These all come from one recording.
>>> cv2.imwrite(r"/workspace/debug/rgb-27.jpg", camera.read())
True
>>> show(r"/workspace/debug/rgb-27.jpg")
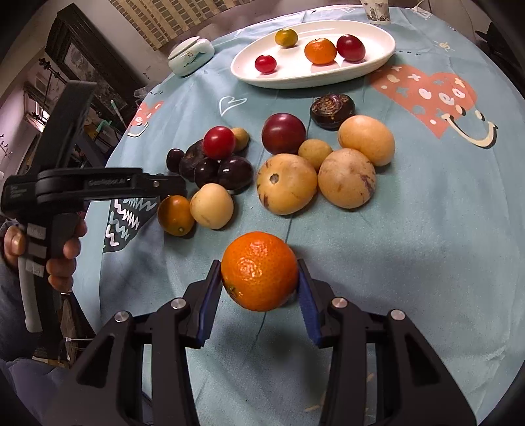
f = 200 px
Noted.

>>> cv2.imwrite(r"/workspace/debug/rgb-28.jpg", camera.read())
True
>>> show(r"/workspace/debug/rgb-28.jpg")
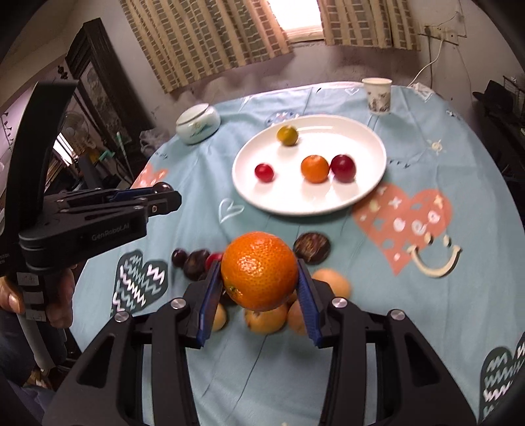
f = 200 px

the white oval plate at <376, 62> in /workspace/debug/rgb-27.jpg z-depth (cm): 14.1
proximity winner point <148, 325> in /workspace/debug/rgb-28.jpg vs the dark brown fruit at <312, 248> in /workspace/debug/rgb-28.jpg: point <148, 325> in /workspace/debug/rgb-28.jpg
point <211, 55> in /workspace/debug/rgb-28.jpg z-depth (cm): 81.3
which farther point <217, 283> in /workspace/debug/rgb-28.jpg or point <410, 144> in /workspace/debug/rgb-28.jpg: point <410, 144> in /workspace/debug/rgb-28.jpg
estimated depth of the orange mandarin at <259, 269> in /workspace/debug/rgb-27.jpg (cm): 9.7
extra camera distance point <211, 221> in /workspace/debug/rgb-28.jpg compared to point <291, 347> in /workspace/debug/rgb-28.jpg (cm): 14.7
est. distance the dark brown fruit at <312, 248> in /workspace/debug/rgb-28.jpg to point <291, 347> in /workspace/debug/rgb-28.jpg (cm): 11.2
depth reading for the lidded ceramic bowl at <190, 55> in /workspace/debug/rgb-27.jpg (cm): 37.8
